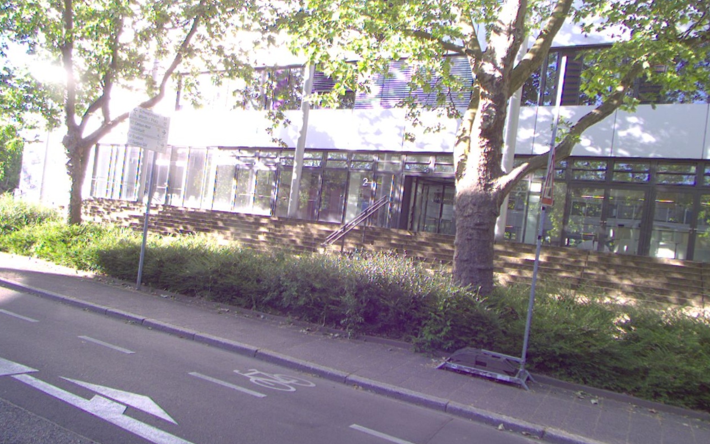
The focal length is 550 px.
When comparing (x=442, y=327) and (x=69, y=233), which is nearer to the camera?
(x=442, y=327)

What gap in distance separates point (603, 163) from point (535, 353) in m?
18.2

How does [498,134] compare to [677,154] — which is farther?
[677,154]

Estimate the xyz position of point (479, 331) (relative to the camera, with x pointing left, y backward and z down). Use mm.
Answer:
(-1770, -8119, 1527)

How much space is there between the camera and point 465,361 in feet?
24.4

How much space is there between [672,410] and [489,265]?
297 centimetres

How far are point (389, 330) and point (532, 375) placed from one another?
7.50 ft

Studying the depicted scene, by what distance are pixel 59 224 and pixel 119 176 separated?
1983 cm

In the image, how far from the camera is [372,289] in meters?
8.77

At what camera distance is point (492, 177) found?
29.3 feet

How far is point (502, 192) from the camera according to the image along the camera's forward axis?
889 centimetres

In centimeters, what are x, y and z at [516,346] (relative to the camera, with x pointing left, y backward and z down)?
(-223, -789, 167)

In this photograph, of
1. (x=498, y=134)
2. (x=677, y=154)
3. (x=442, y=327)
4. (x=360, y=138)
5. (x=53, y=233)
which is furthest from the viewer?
(x=360, y=138)

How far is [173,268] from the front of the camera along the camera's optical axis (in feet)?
36.2

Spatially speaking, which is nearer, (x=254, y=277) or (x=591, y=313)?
(x=591, y=313)

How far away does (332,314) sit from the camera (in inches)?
360

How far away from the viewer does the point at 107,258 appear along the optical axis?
1177cm

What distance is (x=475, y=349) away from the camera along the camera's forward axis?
7.74 meters

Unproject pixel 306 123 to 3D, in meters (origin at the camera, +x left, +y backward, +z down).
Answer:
(1.83, -20.50, -3.50)

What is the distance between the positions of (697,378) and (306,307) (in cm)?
551

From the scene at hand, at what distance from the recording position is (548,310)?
28.2ft

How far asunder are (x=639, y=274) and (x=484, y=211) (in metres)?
7.51

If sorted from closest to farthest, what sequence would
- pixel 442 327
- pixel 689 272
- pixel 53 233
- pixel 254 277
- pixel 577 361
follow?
pixel 577 361, pixel 442 327, pixel 254 277, pixel 53 233, pixel 689 272
